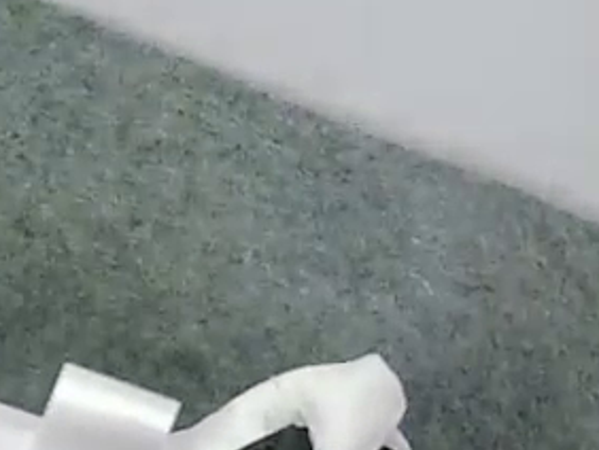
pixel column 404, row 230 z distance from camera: 287 mm.
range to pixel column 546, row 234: 300 mm.
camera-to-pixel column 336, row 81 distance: 304 mm.
